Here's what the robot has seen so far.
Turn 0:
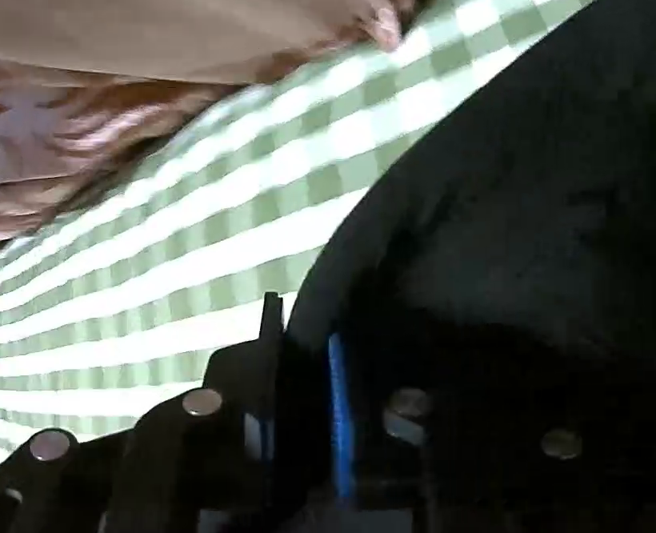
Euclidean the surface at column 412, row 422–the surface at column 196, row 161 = 18.6 centimetres.
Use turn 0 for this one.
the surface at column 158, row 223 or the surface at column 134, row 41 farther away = The surface at column 158, row 223.
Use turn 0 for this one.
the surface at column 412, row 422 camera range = 8.0 centimetres.
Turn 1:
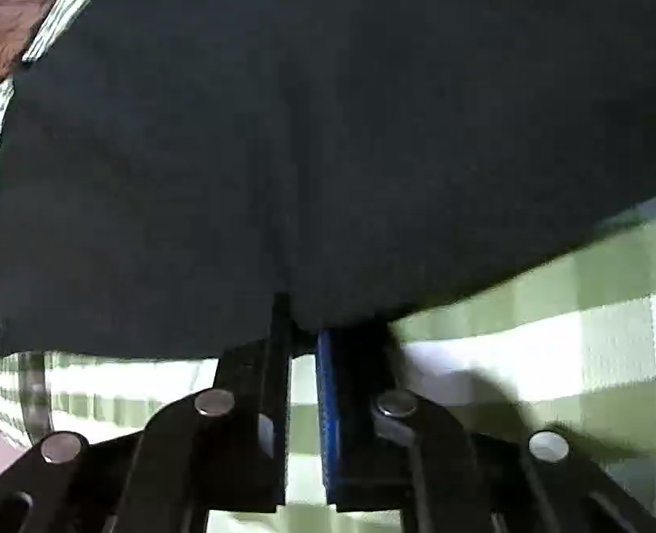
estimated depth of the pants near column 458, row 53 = 9.7 centimetres.
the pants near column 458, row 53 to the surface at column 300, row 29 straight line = 5.4 centimetres.
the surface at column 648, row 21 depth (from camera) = 6.8 centimetres.
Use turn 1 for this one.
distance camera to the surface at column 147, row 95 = 18.8 centimetres.
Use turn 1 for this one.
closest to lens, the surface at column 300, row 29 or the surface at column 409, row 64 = The surface at column 409, row 64.
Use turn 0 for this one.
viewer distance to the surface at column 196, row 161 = 23.0 centimetres.
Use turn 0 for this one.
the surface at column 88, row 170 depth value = 26.0 centimetres.
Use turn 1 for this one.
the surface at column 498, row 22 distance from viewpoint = 8.9 centimetres.
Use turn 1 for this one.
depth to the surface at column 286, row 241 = 13.3 centimetres.
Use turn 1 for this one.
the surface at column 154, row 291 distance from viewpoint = 17.8 centimetres.
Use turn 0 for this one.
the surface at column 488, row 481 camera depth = 6.8 centimetres.
